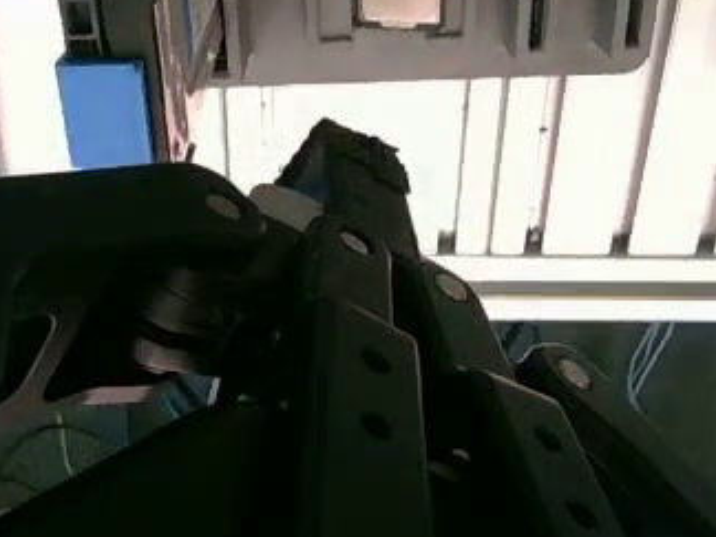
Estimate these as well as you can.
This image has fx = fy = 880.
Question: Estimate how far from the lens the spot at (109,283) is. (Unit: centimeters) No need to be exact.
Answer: That's 10 cm.

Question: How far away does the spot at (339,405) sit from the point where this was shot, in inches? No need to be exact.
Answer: 3 in or so.

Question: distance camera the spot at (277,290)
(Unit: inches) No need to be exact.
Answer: Around 5 in.

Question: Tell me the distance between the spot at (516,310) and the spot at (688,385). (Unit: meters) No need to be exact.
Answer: About 1.23 m.

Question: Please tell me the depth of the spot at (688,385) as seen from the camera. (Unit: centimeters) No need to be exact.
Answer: Looks like 154 cm.

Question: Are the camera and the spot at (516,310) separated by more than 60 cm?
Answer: No

